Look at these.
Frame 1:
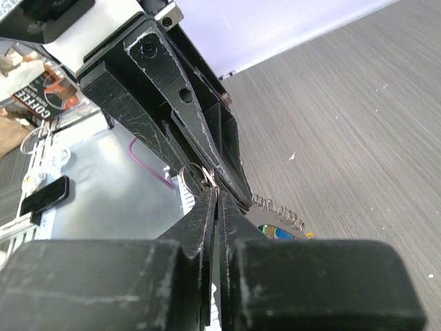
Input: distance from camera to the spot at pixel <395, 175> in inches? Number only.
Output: 17.5
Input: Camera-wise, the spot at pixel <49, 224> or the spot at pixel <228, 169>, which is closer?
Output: spot at pixel <228, 169>
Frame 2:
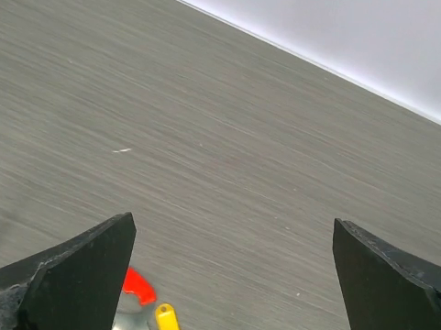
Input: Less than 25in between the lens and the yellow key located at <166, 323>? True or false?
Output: True.
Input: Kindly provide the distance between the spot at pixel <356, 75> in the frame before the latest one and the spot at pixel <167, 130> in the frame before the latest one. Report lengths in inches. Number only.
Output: 22.0
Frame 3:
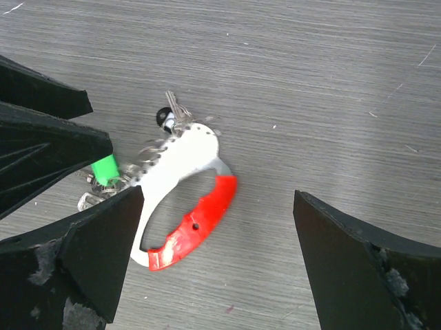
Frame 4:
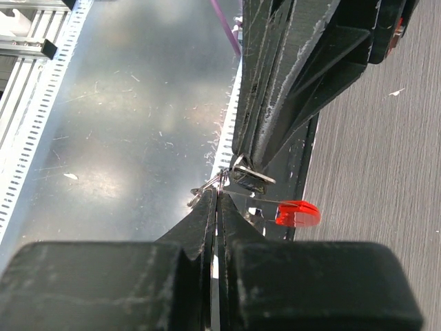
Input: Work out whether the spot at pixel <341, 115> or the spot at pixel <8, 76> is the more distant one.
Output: spot at pixel <8, 76>
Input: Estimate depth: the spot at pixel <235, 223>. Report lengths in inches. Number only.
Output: 3.8
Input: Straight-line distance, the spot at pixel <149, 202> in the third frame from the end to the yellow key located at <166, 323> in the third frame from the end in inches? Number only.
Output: 6.1
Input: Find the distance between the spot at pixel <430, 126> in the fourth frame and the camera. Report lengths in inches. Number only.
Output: 14.6
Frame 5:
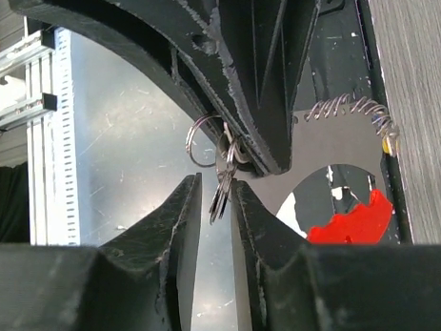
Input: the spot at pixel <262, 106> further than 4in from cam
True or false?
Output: True.
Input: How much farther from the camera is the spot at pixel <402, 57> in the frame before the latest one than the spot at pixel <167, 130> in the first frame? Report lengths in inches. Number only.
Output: 9.0
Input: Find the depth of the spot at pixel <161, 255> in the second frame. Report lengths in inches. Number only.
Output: 17.7
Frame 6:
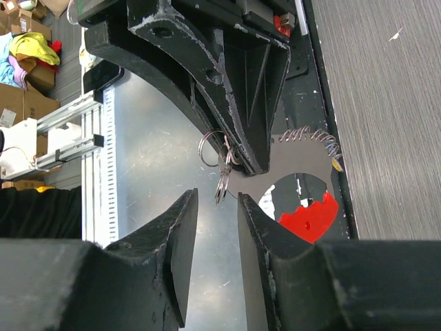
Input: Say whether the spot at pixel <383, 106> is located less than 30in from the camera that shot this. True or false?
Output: True.
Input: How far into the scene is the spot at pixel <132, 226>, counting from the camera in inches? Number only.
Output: 22.5
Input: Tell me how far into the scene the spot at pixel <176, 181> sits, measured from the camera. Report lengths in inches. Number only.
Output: 20.8
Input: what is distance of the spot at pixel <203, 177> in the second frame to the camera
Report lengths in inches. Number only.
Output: 20.3
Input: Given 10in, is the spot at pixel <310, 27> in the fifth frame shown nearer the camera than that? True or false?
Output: True.
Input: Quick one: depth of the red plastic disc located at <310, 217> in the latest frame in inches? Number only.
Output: 8.3
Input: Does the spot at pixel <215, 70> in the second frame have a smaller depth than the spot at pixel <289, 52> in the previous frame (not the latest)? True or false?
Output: False.
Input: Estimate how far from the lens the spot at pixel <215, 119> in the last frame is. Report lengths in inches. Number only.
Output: 6.1
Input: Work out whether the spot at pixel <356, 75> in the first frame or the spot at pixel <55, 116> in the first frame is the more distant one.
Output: spot at pixel <55, 116> in the first frame
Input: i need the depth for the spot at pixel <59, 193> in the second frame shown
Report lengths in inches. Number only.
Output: 18.3
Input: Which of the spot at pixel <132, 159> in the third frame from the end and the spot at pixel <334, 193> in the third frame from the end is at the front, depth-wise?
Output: spot at pixel <334, 193> in the third frame from the end
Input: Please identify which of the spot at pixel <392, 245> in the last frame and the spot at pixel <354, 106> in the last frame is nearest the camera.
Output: spot at pixel <392, 245> in the last frame
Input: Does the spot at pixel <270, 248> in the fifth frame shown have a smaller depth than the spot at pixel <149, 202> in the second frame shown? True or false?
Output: True.
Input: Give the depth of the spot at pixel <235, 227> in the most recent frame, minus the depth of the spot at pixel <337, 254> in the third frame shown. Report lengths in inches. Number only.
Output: 14.3
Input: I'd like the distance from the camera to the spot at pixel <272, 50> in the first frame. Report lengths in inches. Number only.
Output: 29.0
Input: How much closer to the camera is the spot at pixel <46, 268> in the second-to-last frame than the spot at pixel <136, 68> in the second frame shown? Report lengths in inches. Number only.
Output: 21.8
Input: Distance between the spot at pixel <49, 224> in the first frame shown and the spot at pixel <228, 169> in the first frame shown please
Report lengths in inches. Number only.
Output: 25.6
